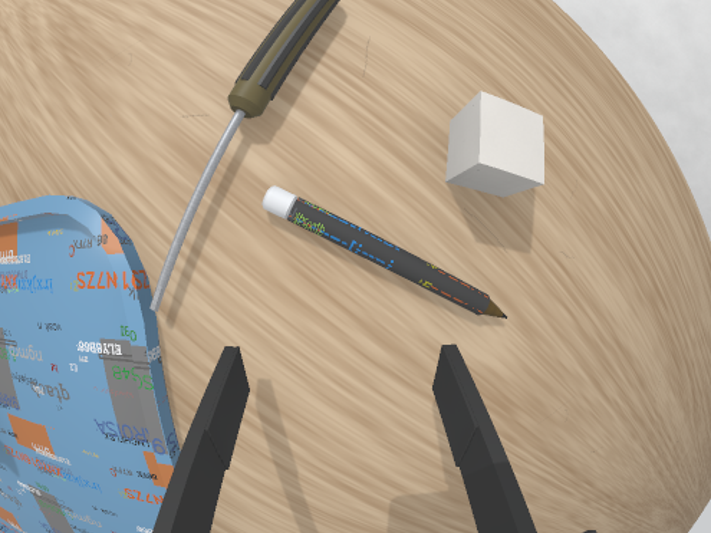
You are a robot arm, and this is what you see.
When the spot at 644,193 and the cube at 496,147 are compared by camera distance, the farther is the spot at 644,193.
Taking depth into account, the spot at 644,193 and the pen at 378,252 are 18.6 centimetres apart.
From the lens, the pen at 378,252 is about 11.0 centimetres away.
The z-distance from the camera to the screwdriver at 259,91 is 9.8 centimetres.
The screwdriver at 259,91 and the spot at 361,86 sit about 4.3 centimetres from each other.
In camera coordinates, the spot at 434,94 has a depth of 12.1 centimetres.
